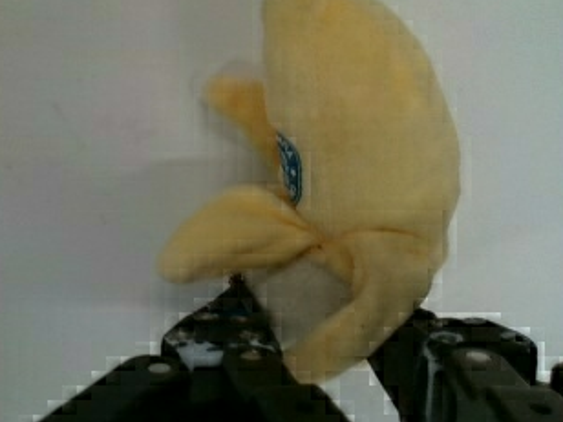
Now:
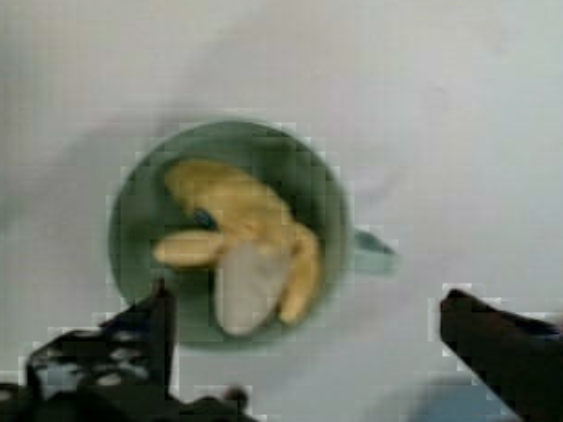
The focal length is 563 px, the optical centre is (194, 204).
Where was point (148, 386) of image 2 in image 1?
on the gripper
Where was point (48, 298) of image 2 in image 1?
out of view
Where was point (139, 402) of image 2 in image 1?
on the gripper
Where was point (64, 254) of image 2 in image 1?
out of view
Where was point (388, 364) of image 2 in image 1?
out of view
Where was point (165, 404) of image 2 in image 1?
on the gripper
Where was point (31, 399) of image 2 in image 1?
on the gripper
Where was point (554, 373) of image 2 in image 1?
on the gripper
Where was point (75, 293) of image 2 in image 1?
out of view
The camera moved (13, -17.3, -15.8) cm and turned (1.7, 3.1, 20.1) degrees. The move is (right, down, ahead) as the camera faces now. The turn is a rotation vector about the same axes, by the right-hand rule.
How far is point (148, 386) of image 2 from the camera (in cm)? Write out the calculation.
In image 1: it moves with the camera, so can't triangulate
Estimated depth ≈ 10.1 cm
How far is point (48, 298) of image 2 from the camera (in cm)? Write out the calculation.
In image 1: out of view, so can't triangulate
Estimated depth ≈ 34.1 cm
